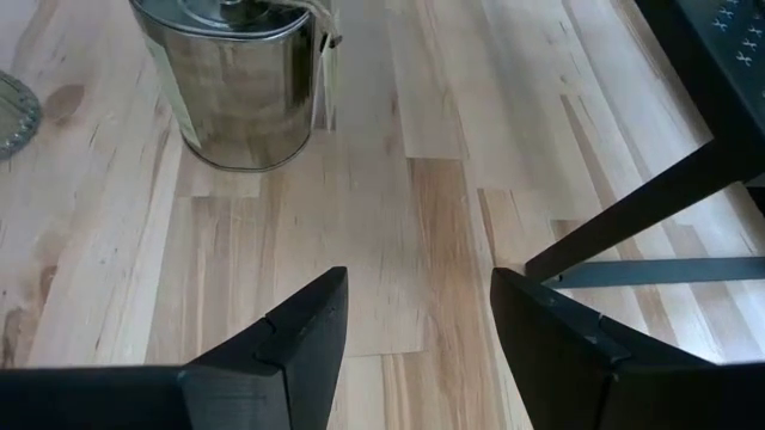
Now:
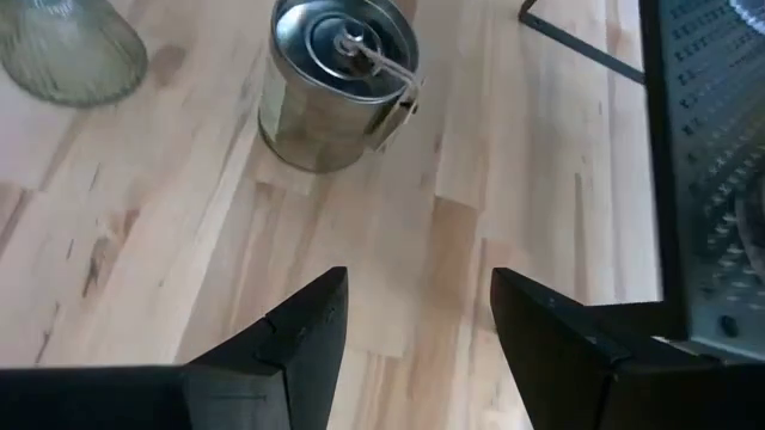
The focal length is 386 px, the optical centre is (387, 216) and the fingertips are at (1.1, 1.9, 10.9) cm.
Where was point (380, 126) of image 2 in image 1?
[309, 84]
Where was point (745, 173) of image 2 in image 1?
out of view
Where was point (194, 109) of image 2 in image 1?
[104, 141]
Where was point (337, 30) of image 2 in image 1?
out of view
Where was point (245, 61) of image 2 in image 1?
[153, 81]
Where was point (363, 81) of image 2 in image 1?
[257, 22]
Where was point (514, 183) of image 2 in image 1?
[493, 122]
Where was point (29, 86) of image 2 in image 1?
out of view
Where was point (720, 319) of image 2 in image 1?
out of view
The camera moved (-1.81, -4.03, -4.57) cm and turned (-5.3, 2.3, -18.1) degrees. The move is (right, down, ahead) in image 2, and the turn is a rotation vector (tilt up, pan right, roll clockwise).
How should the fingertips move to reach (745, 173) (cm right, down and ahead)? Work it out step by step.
In image 1: out of view, so can't triangulate
Depth: about 19.7 cm
Right of the camera: about 18.5 cm
Down from the camera: about -2.2 cm
From the fingertips = (right, down, depth) - fingertips = (18.5, -2.2, 19.7) - (1.1, 1.9, 10.9) = (17.4, -4.1, 8.8) cm
Is that point where the fingertips would close? no
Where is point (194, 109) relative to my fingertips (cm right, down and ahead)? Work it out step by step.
In image 1: (104, 141)
Lens distortion: small
Corrected for the turn = (104, 141) rotated by (5.3, -2.3, 18.1) degrees = (115, 8)
Shift in y = 8 - 109 = -101 px
Pixels from centre = 8 - 216 = -208 px
Depth = (focal length * move down - pixels from centre * move ahead) / shift = (386 * (-4.03) - (-208) * (-4.57)) / (-101) = (-1555.58 - 950.56) / (-101) = -2506.14 / (-101) = 24.8 cm
Right of the camera: about -12.5 cm
Down from the camera: about -7.0 cm
From the fingertips = (right, down, depth) - fingertips = (-12.5, -7.0, 24.8) - (1.1, 1.9, 10.9) = (-13.6, -8.9, 13.9) cm
Is that point where the fingertips would close? no
